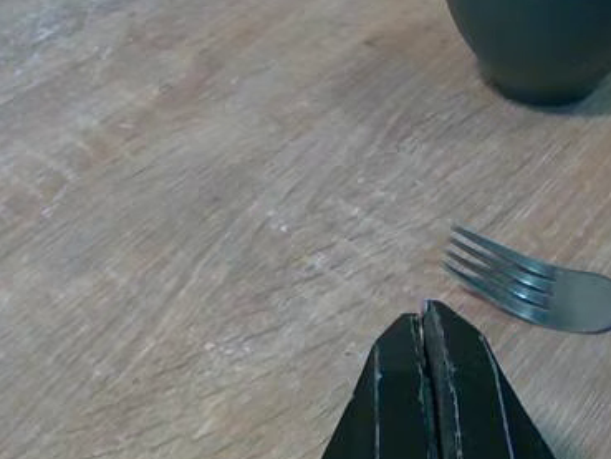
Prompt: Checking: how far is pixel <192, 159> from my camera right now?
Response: 27 cm or so.

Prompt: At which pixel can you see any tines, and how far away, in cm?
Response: <497, 270>, 21 cm

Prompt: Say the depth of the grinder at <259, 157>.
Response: I can't find the grinder in this picture.

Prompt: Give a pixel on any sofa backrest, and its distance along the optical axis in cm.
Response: I can't see the sofa backrest here.

